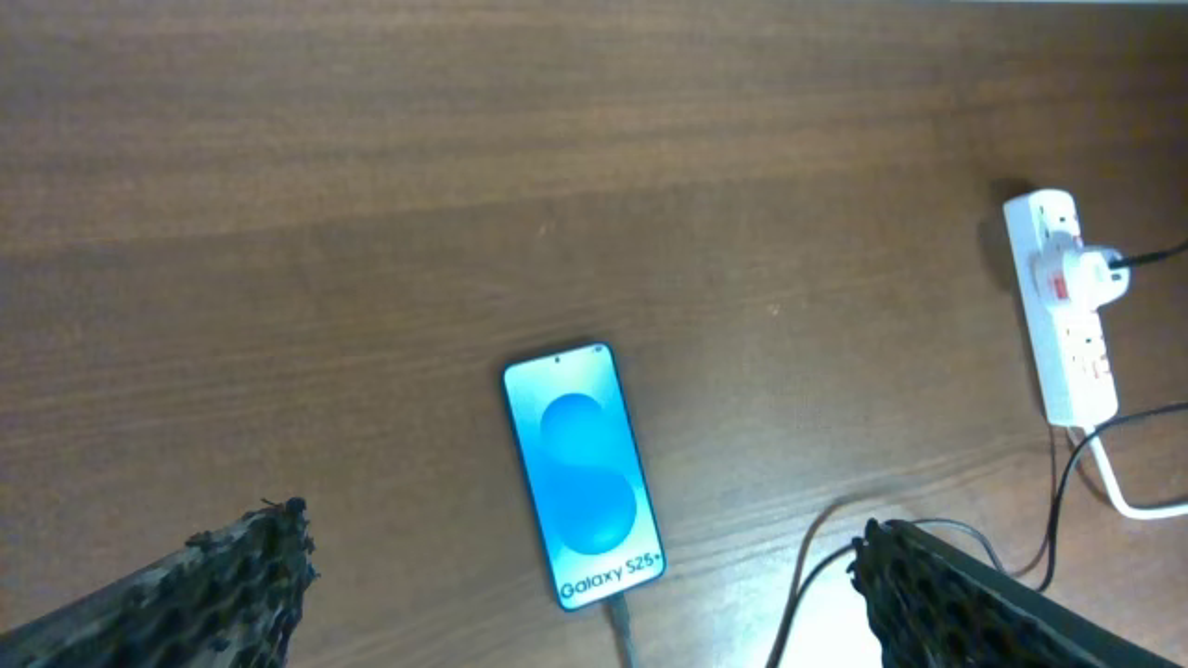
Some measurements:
Q1. In a photo editor, should I drag the phone left or right to bring it horizontally closer to the white adapter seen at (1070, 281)?
A1. right

Q2. A puck slides from the white adapter horizontally toward the right border of the image. Will it go over the image's central vertical line?
A2. no

Q3. If objects in the photo were listed from top to bottom, which of the phone or the white adapter would come earlier?
A3. the white adapter

Q4. Would the phone have a smaller row number than the white adapter in an image array where row 0 is the top?
A4. no

